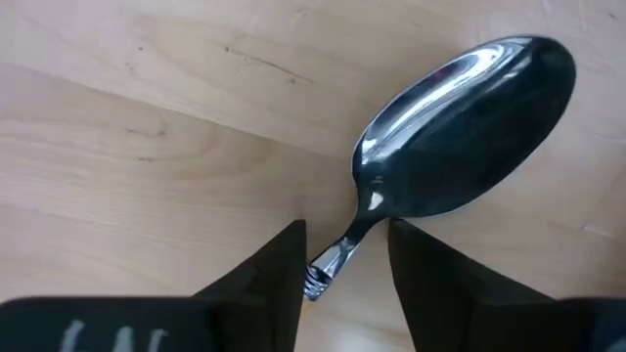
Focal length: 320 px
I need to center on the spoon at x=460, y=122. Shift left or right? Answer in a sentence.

For alignment with the spoon at x=460, y=122, the direction of travel is right.

